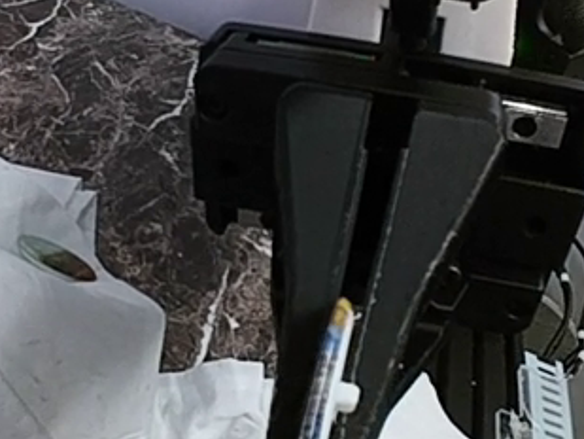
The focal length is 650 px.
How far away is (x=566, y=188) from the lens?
154 millimetres

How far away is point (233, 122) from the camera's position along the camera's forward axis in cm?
15.4

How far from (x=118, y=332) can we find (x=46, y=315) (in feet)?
0.116

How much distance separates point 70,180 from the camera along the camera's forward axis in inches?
16.42

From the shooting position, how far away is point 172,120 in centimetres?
53.7

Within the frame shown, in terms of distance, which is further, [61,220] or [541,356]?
[541,356]

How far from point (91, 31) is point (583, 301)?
539mm

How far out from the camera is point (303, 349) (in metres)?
0.108

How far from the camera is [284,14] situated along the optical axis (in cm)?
69.8

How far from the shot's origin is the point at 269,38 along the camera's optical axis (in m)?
0.160

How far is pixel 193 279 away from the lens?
0.412m

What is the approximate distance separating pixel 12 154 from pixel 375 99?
0.361 m

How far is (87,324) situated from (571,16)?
234 mm

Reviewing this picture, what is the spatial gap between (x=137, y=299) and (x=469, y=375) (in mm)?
267

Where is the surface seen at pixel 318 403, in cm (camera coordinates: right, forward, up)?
(0.4, 9.3, -2.7)

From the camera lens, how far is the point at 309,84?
0.456ft

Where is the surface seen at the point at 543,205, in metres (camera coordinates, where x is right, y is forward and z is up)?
(0.064, 0.156, 0.003)

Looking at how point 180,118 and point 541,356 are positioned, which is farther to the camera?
point 180,118

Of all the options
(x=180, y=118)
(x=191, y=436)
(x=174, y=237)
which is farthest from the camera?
(x=180, y=118)

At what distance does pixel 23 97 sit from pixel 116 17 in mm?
197

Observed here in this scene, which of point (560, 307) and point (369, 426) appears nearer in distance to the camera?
point (369, 426)

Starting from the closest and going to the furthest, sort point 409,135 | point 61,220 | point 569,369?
point 409,135 → point 61,220 → point 569,369

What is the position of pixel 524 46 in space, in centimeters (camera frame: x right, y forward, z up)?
(9.9, 25.5, 7.1)
